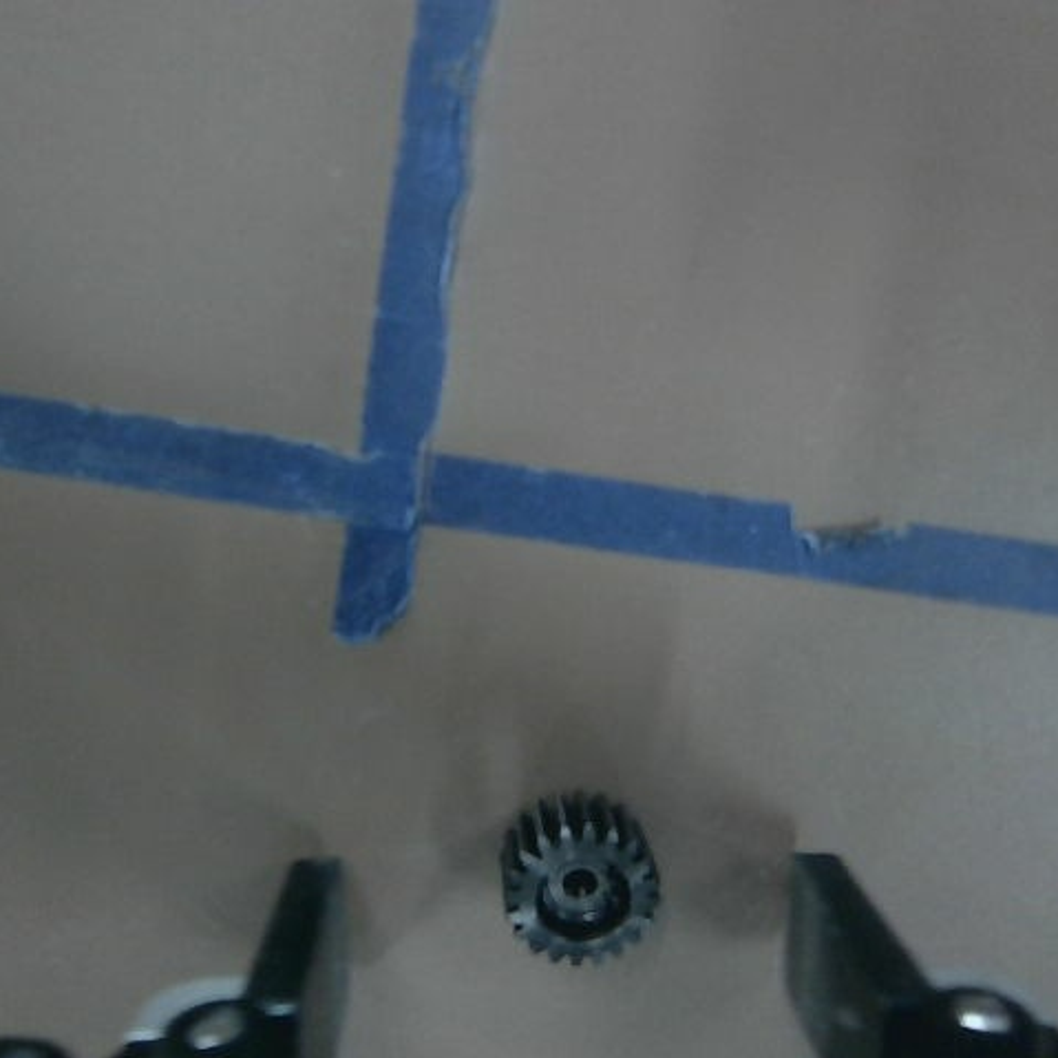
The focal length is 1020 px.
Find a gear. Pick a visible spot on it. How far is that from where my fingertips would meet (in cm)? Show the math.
Where the fingertips would meet: pixel (562, 901), depth: about 16.0 cm
Gear: pixel (577, 862), depth: about 14.4 cm
Ahead = object depth - fingertip depth = 14.4 - 16.0 = -1.6 cm
Right of the fingertips: about 0.1 cm
Down from the fingertips: about -1.1 cm
Distance = sqrt(ahead^2 + right^2 + down^2) = sqrt((-1.6)^2 + 0.1^2 + (-1.1)^2) = 1.9 cm
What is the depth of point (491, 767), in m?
0.148
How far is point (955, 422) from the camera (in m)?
0.138
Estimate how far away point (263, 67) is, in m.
0.127
